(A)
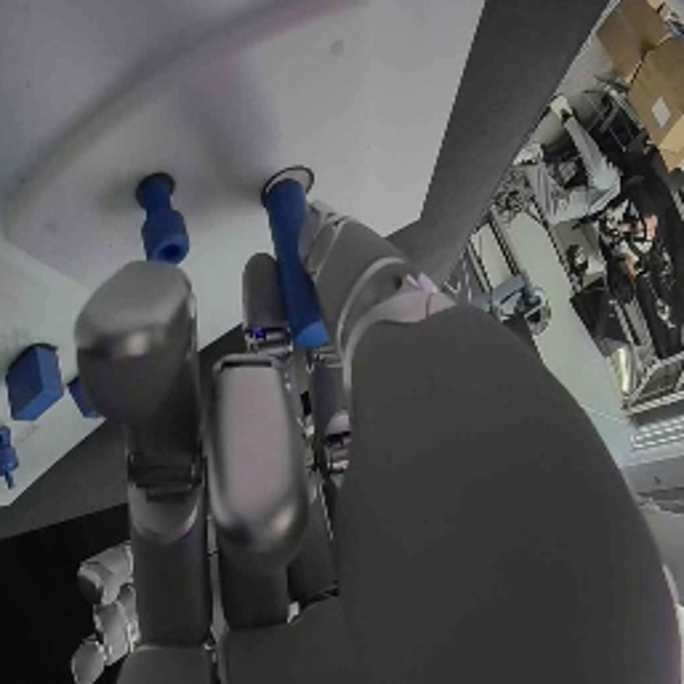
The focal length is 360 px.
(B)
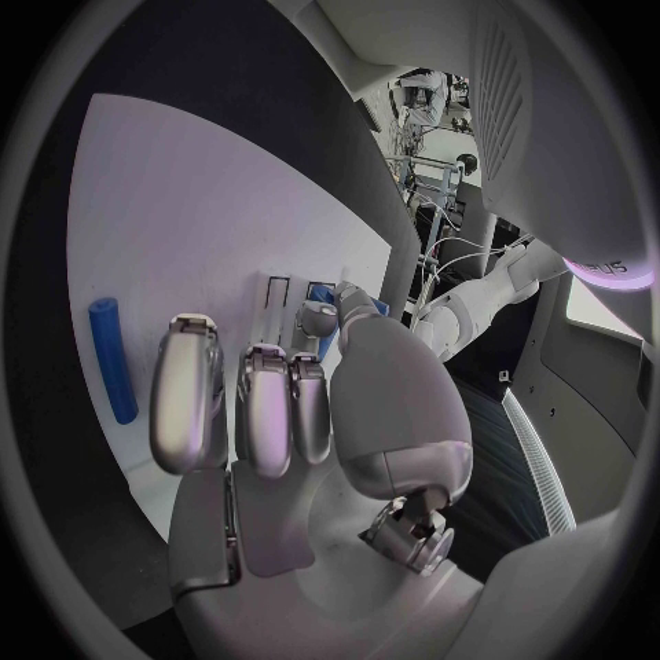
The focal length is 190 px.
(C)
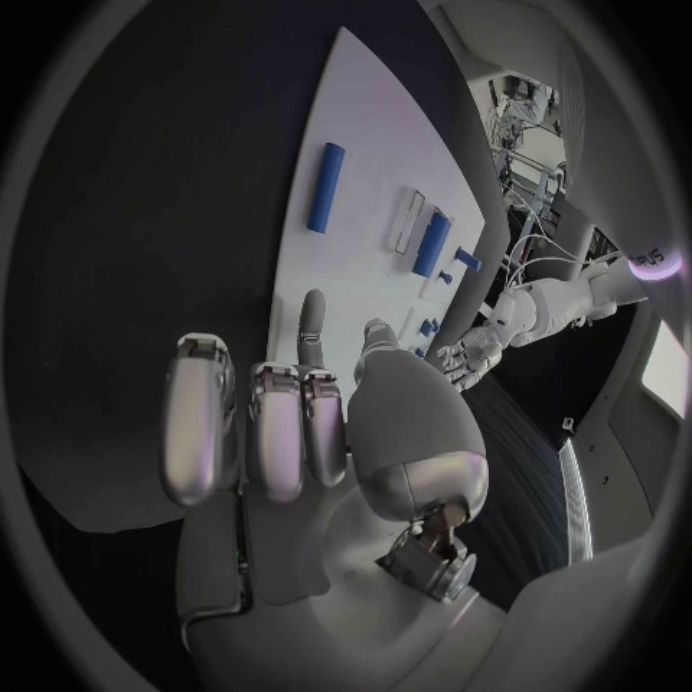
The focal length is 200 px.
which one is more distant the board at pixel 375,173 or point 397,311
point 397,311

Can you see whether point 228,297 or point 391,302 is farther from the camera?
point 391,302

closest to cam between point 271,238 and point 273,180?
point 273,180

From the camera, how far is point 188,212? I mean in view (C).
8.2 centimeters

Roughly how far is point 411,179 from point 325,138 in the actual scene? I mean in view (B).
153.4 centimeters

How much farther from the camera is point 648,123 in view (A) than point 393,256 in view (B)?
94.0 centimeters

